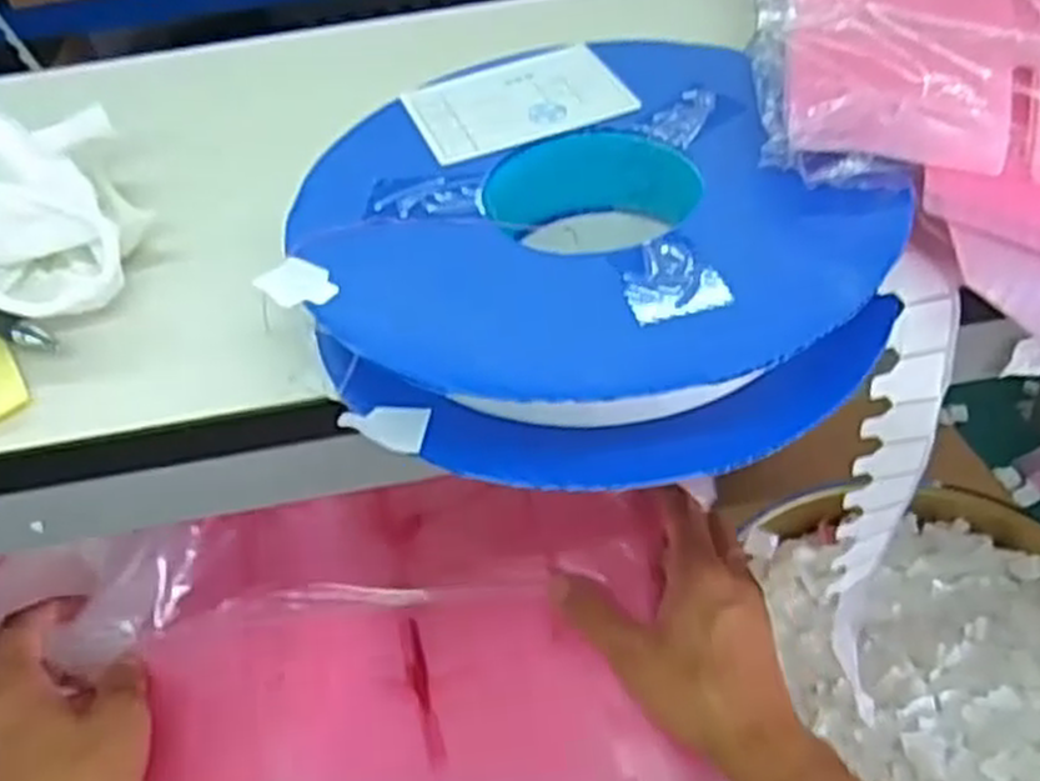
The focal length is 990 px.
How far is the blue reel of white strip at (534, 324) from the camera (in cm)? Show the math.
Endpoints: (260, 278), (886, 278)
True size ≈ 22.0 cm
Apparent size = 886 − 260 = 626 px
Distance from the camera = focal length × true size / apparent size = 990 × 22.0 / 626 = 34.8 cm
